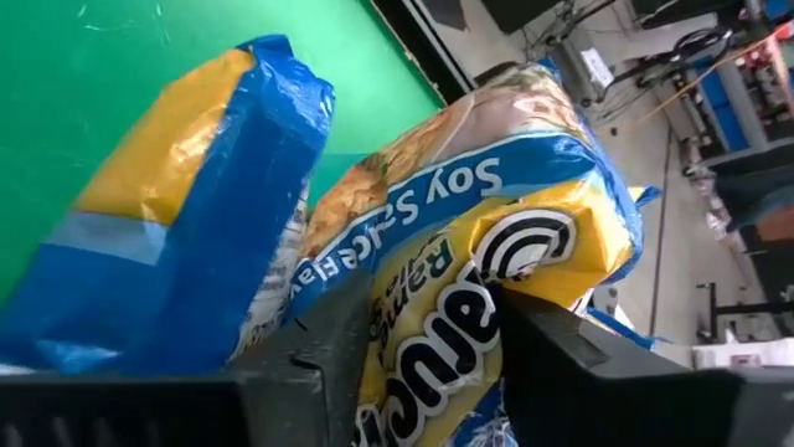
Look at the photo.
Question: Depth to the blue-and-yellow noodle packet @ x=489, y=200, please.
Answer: 9.3 cm

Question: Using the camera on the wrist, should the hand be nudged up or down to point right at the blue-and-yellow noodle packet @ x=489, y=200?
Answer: Up

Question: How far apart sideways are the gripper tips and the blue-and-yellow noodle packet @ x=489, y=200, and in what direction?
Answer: 1.1 cm to the right

